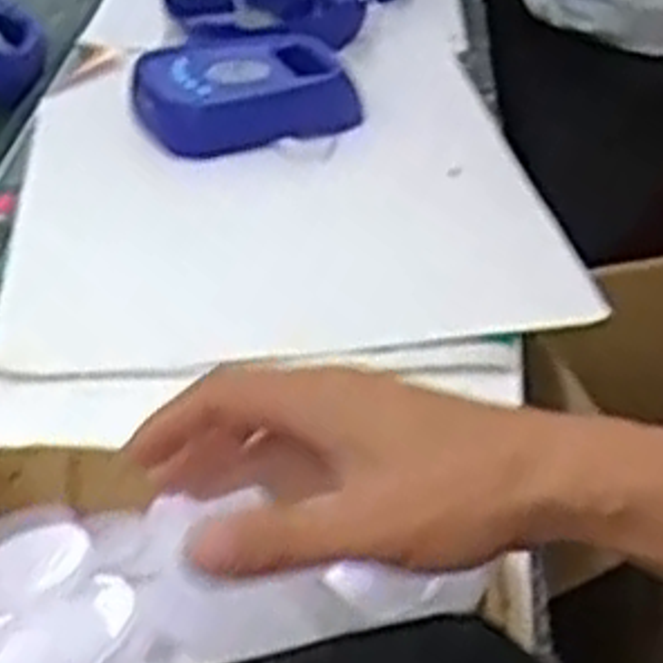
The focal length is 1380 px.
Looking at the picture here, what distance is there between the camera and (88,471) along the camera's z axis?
66.8 centimetres

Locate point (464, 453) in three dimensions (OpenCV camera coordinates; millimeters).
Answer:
(47, 43, 493)

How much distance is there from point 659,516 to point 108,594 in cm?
23.9

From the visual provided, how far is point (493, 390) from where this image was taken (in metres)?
0.788

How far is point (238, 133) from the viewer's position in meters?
1.050

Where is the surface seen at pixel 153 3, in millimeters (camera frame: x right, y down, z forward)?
(-165, -303, 1267)

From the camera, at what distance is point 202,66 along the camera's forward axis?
1104 millimetres

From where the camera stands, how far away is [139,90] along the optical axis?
1.068 metres

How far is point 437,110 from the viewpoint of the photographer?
3.708 ft

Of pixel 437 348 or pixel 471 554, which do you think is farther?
pixel 437 348

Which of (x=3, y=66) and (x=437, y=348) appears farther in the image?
(x=3, y=66)

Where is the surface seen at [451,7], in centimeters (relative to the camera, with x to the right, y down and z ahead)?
(11.7, -31.7, 133.2)

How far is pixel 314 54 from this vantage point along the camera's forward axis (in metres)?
1.128

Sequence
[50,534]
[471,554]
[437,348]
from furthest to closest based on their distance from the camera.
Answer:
[437,348], [50,534], [471,554]

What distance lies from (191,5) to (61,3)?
441 millimetres

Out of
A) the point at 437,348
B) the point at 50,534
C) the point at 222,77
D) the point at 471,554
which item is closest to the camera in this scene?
the point at 471,554

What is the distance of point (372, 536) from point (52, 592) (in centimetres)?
17.0

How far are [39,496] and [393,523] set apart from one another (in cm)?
23.9

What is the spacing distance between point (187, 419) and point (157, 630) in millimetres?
97

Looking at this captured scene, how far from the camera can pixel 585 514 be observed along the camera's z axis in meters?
0.487

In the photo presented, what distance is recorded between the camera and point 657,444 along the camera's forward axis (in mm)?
485

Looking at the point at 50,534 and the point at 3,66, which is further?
the point at 3,66

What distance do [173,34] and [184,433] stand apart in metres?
0.727
